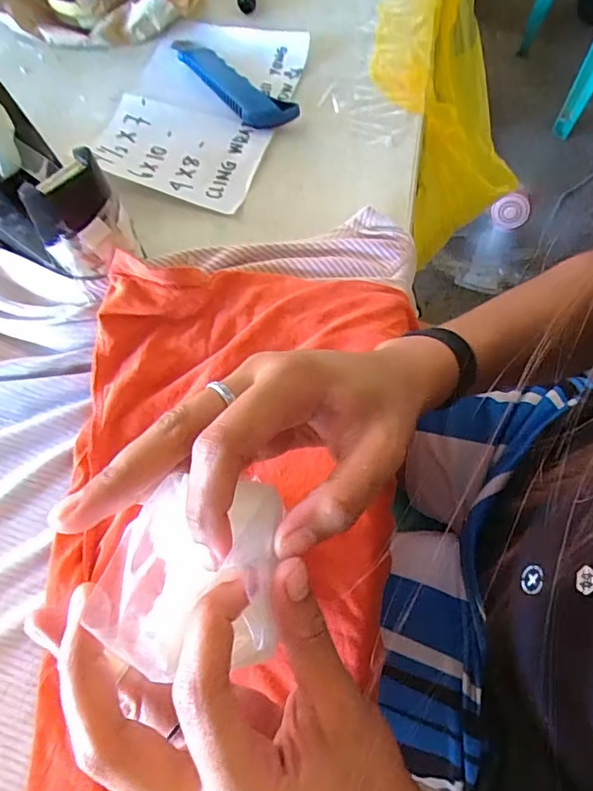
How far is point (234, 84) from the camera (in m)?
0.439
